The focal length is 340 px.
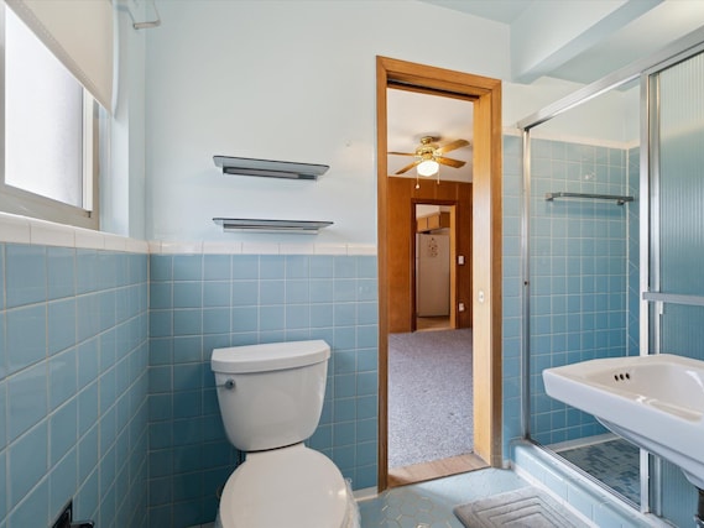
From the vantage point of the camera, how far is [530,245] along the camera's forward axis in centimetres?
197

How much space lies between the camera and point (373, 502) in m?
1.63

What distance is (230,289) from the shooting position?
4.87 ft

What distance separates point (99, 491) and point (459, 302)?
5.40m

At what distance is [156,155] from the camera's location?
56.0 inches

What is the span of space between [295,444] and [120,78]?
1522 millimetres

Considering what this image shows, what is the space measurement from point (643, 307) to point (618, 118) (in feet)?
4.74

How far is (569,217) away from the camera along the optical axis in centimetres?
208

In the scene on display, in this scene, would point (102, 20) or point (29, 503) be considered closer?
point (29, 503)

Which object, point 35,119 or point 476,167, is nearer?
point 35,119

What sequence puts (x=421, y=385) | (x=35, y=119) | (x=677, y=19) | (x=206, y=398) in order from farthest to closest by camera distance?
1. (x=421, y=385)
2. (x=677, y=19)
3. (x=206, y=398)
4. (x=35, y=119)

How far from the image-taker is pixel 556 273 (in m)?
2.05

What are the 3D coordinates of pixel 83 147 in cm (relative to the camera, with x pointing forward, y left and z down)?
(115, 90, -39)

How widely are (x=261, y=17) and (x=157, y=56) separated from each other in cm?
48

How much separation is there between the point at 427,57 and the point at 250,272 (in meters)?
1.43

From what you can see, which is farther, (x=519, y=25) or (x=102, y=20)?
(x=519, y=25)

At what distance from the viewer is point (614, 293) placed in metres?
2.14

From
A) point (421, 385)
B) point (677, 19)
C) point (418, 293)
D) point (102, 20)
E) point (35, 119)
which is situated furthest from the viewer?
point (418, 293)

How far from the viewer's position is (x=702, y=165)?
1.26 meters

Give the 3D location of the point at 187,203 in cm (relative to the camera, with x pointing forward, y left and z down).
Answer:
(146, 70, -26)

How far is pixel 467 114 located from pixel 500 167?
1523 millimetres

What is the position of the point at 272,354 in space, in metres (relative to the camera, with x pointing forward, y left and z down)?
(1.34, 0.31, 0.36)

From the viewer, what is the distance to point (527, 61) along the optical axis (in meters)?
1.83
